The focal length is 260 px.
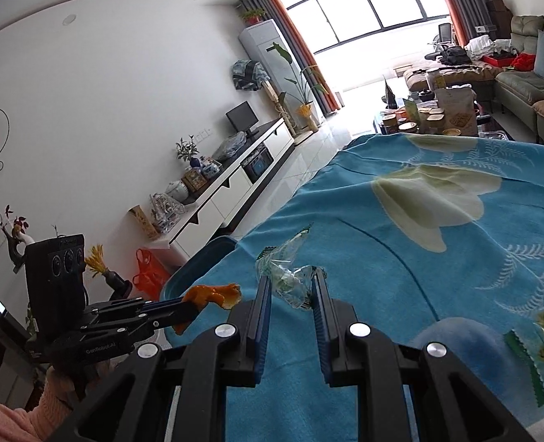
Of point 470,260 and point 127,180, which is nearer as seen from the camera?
point 470,260

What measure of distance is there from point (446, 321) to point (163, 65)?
2.790 m

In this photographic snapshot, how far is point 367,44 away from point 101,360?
5.199m

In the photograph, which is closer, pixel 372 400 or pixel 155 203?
pixel 372 400

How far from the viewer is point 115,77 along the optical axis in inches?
65.11

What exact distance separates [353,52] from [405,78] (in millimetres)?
2423

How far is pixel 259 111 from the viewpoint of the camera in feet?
10.223

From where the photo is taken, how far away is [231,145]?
2.457m

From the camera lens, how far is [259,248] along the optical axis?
321 millimetres

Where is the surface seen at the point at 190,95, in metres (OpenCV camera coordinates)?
(-0.859, -1.284, 2.302)

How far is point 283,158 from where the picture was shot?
9.256 feet

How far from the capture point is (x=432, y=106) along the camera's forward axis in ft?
2.829

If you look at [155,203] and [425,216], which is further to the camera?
[155,203]

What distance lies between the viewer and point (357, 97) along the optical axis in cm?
376.0

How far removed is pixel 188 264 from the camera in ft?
1.704

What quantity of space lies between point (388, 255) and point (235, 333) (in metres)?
0.181

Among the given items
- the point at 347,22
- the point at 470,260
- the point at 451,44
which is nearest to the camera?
the point at 470,260

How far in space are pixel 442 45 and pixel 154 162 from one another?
13.174 ft

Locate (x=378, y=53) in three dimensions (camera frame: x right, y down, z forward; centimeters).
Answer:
(190.5, -311.3, 362.8)

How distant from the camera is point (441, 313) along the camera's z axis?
0.470ft

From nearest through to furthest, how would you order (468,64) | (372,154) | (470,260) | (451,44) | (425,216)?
1. (470,260)
2. (425,216)
3. (372,154)
4. (468,64)
5. (451,44)

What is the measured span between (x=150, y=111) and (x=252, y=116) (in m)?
1.292

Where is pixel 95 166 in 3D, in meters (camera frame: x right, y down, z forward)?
(-1.354, -0.407, 1.564)
